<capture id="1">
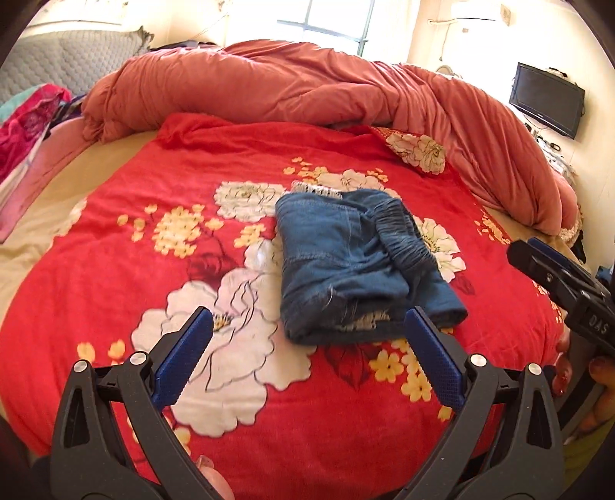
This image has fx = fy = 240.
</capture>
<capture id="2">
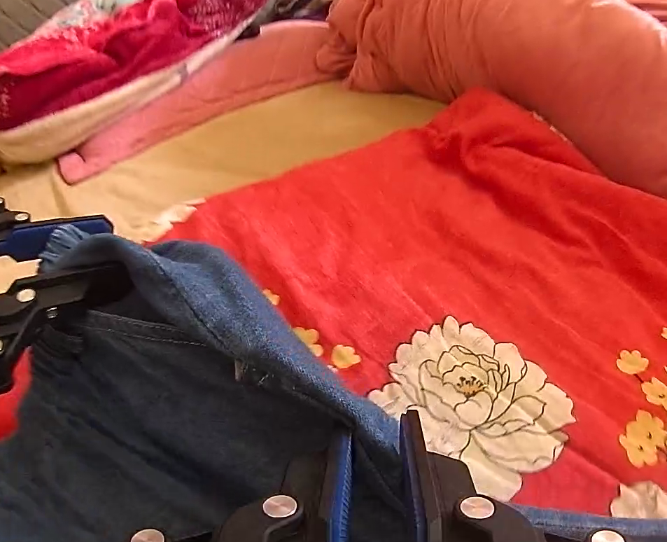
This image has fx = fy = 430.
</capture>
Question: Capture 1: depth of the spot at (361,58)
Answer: 0.562 metres.

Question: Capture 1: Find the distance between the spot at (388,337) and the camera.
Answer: 0.183 metres.

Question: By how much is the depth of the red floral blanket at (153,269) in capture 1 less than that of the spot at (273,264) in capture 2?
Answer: 0.098 metres.

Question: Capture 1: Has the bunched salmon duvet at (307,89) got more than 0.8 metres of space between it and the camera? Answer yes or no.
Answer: No.

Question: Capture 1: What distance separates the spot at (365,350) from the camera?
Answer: 0.173 metres.

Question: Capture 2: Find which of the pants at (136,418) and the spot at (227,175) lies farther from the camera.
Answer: The spot at (227,175).

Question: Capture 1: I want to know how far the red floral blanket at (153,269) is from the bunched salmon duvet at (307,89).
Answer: 0.552 metres.

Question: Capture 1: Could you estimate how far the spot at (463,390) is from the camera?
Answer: 0.055 metres.

